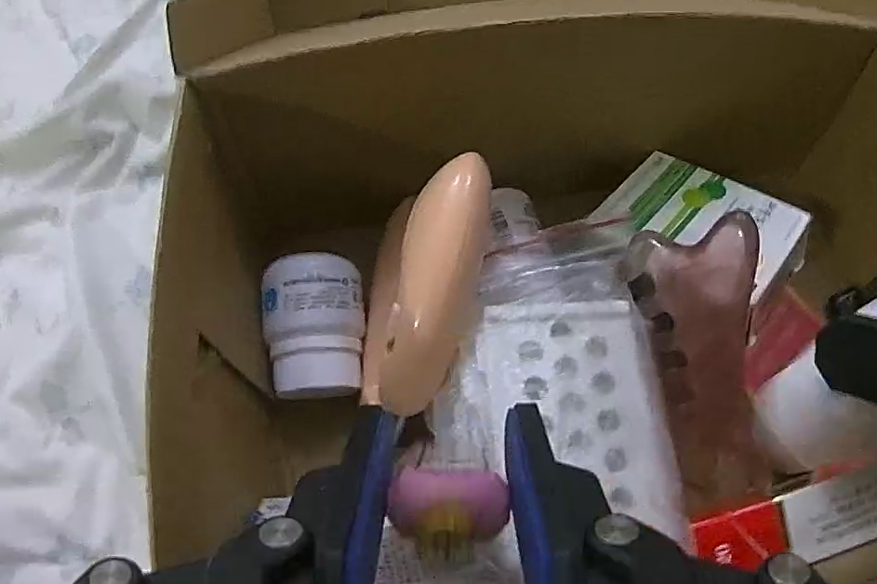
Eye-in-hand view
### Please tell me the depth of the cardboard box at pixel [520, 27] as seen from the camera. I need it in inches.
6.9

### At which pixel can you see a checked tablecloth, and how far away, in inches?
checked tablecloth not found

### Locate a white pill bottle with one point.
[312, 325]

